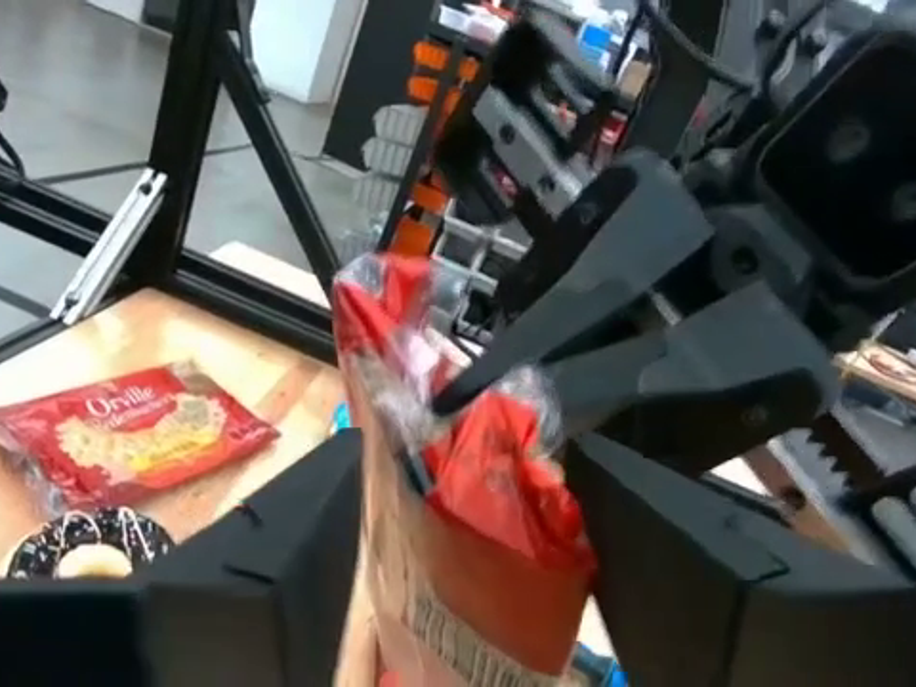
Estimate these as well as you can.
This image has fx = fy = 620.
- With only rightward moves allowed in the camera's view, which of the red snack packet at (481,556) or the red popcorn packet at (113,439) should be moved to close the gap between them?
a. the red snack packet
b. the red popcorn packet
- b
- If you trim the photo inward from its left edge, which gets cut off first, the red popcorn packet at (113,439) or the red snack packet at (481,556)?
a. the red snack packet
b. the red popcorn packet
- b
